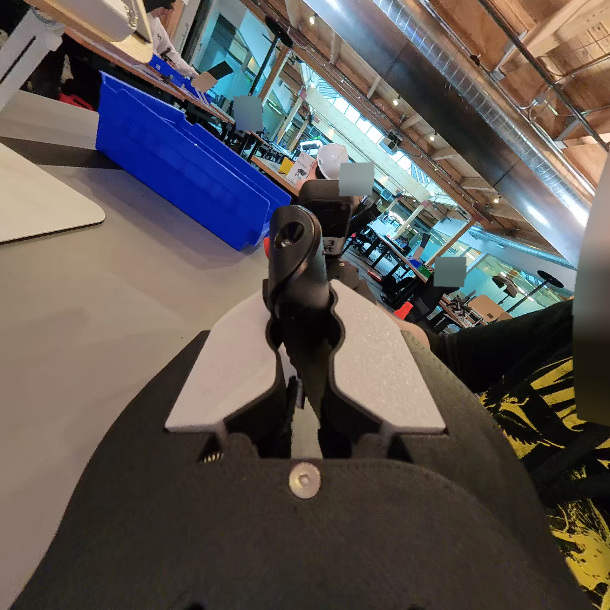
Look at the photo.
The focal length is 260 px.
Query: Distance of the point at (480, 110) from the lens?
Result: 310.9cm.
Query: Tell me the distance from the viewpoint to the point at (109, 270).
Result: 23.7cm.
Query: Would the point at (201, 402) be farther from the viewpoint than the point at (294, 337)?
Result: No.
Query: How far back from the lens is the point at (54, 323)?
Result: 17.4cm.
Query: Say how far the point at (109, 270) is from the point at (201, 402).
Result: 23.6cm.
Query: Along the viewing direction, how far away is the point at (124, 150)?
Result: 39.1cm.
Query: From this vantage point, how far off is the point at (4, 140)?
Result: 28.2cm.
